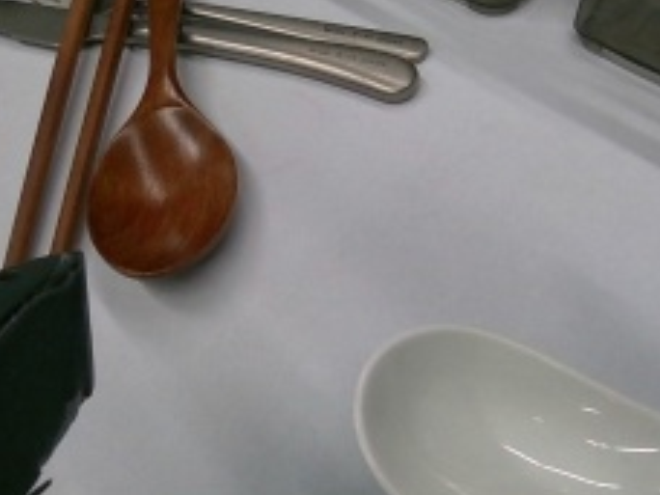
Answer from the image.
> Work out which of the white ceramic spoon near (x=536, y=455) and point (x=70, y=27) is closer to the camera.
white ceramic spoon near (x=536, y=455)
> How far would I have to move to get from point (x=371, y=102) to the white ceramic spoon near (x=536, y=455) in a straight line (metres)?
0.120
> depth check: point (x=525, y=125) beyond point (x=250, y=311)?
yes
